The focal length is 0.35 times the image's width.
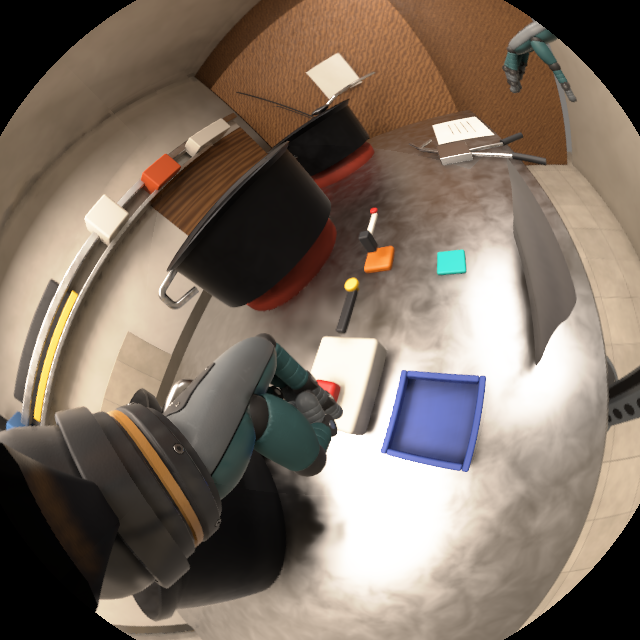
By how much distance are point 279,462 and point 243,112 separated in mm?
2399

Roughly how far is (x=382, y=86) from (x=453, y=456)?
198.2cm

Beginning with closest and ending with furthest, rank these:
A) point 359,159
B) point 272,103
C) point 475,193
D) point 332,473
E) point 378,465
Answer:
point 378,465 < point 332,473 < point 475,193 < point 359,159 < point 272,103

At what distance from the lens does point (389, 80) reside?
2.755 ft

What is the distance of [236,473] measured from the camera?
2.52 inches

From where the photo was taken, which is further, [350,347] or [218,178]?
[218,178]

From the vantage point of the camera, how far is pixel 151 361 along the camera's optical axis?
1.023 metres

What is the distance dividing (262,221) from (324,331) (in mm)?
290

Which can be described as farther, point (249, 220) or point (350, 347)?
point (249, 220)

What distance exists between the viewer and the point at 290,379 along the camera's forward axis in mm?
149

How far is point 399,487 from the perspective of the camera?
0.828 ft

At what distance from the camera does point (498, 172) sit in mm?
394

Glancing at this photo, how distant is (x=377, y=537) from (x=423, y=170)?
3.216 ft

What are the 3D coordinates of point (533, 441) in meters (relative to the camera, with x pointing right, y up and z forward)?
(0.289, -0.164, 0.167)

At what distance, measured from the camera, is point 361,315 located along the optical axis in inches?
18.39

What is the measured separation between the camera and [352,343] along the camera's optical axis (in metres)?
0.377

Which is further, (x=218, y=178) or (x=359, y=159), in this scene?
(x=218, y=178)

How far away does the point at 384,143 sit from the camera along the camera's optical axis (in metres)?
0.934

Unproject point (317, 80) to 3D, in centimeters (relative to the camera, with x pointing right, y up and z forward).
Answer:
(-1.8, 176.9, 95.3)

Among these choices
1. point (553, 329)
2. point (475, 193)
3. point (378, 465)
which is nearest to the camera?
point (553, 329)

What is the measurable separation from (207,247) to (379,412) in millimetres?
491

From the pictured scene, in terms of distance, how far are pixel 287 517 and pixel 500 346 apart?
1.612 feet

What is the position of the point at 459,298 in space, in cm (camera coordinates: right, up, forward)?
(25.2, 3.9, 34.6)
